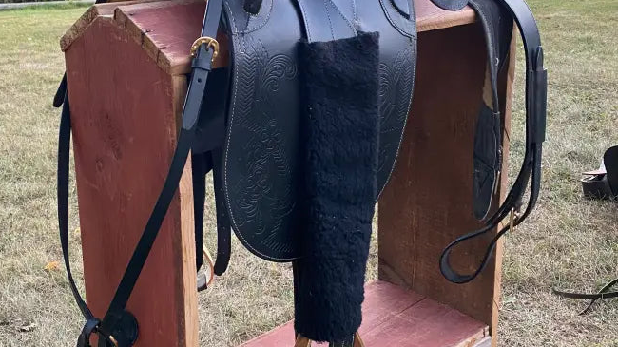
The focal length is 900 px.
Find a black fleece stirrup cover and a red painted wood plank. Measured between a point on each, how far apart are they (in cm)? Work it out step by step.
Black fleece stirrup cover: at (337, 183), depth ≈ 133.2 cm
Red painted wood plank: at (161, 289), depth ≈ 133.2 cm
Offset in the image plane ≈ 30.4 cm
Depth offset = 133.2 - 133.2 = 0.0 cm
Total distance = sqrt(offset in the image plane^2 + depth offset^2) = sqrt(30.4^2 + 0.0^2) = 30.4 cm
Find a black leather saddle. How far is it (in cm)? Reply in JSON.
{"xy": [309, 85], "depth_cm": 130.0}
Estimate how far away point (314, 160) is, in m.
1.309
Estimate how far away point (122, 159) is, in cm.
135.7
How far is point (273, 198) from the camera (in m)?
1.312
